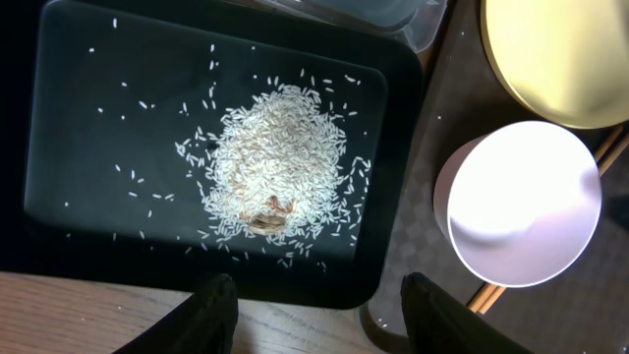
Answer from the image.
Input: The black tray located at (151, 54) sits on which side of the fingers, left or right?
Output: left
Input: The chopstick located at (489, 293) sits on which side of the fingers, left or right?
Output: right
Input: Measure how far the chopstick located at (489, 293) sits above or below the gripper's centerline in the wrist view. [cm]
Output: 14.0 down
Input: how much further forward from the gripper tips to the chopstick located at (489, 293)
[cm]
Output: 13.4
